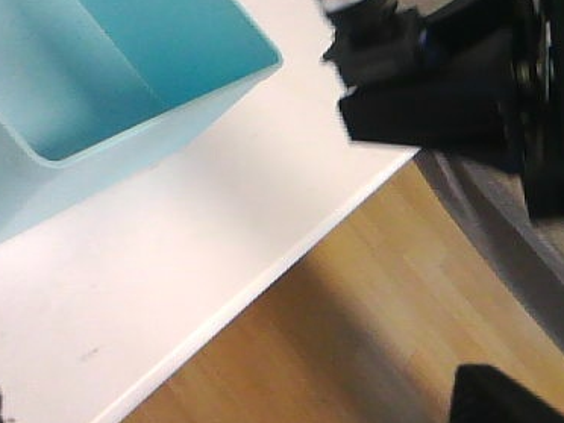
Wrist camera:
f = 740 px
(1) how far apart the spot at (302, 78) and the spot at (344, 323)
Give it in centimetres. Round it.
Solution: 97 cm
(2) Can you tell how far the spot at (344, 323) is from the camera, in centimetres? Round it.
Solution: 156 cm
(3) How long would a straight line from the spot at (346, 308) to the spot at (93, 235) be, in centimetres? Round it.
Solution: 120 cm
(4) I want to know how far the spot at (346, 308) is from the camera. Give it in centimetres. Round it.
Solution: 159 cm
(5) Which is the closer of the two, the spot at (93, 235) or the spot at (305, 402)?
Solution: The spot at (93, 235)
